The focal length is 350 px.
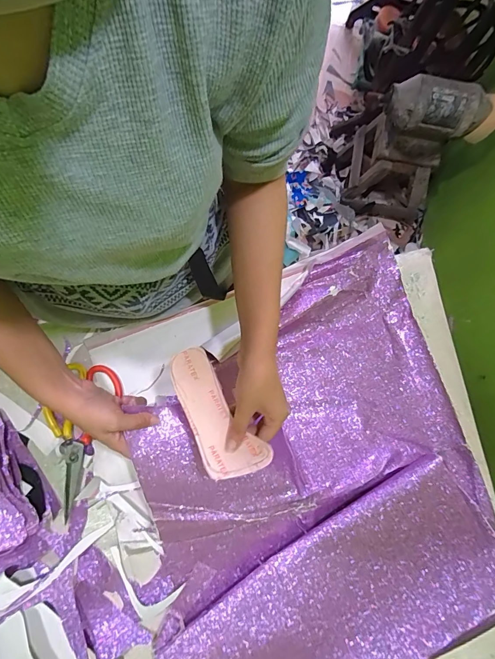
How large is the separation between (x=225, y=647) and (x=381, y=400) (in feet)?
1.301

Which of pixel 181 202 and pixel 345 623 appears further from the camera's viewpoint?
pixel 345 623

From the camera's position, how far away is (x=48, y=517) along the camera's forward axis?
46.4 cm

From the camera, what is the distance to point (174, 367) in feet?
1.300

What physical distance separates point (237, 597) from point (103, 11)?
59.1 centimetres

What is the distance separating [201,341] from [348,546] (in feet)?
1.131

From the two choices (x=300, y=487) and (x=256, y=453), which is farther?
(x=300, y=487)

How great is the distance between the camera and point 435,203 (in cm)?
143.2

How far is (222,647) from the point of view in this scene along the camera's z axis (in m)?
0.440

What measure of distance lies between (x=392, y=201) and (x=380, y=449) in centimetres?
119.6

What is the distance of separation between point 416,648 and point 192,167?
614 millimetres

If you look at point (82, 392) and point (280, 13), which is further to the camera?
point (82, 392)

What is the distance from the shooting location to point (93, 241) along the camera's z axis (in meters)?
0.253

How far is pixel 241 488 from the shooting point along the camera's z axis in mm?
450

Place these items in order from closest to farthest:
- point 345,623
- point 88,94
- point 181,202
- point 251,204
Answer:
1. point 88,94
2. point 181,202
3. point 251,204
4. point 345,623

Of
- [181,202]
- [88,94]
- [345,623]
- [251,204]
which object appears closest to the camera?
[88,94]

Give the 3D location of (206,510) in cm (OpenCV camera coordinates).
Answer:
(-5.3, 23.5, 44.1)

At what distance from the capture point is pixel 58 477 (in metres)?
0.480

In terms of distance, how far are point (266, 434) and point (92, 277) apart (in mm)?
246

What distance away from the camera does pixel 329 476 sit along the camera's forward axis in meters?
0.481

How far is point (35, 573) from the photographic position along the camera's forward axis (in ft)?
1.491

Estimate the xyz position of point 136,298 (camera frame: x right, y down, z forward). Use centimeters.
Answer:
(-13.0, -3.6, 40.8)

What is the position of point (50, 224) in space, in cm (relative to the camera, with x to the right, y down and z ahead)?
(-13.0, -6.9, 23.1)
